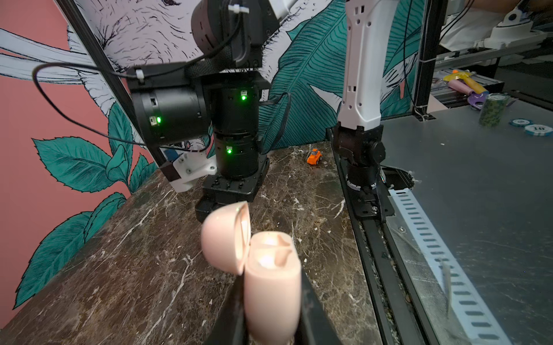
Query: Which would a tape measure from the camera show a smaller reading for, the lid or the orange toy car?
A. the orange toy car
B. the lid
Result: B
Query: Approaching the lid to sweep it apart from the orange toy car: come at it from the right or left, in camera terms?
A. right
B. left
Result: A
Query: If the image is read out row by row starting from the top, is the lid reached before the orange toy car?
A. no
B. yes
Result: A
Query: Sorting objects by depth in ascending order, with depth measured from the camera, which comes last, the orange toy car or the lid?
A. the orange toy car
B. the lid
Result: A
